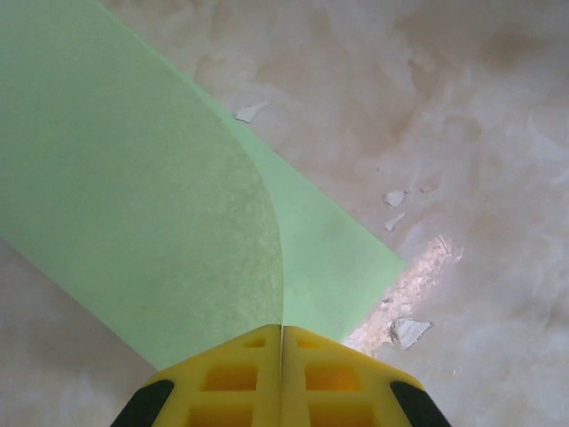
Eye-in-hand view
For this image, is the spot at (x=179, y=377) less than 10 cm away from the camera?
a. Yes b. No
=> a
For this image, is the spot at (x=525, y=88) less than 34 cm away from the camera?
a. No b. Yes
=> b
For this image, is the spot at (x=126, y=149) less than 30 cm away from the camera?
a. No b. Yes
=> b
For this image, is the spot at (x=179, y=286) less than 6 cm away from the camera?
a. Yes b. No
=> b
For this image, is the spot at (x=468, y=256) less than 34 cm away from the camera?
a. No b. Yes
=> b
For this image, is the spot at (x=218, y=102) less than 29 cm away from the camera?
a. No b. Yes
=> b
